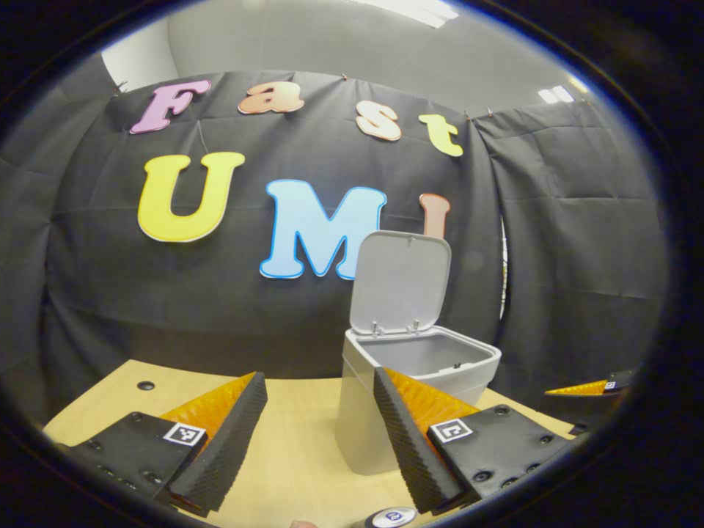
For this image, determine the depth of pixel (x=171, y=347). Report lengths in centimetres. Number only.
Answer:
55.1
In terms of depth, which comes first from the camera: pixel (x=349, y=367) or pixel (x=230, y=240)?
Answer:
pixel (x=349, y=367)
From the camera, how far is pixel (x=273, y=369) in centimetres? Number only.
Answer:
67.2
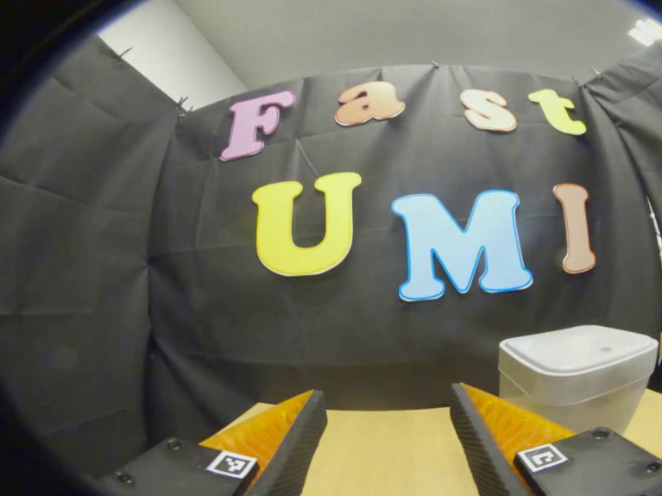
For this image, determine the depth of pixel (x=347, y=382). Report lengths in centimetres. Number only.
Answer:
75.2
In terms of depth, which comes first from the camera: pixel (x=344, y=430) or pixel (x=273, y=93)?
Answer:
pixel (x=344, y=430)
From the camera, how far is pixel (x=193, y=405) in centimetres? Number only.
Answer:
85.2
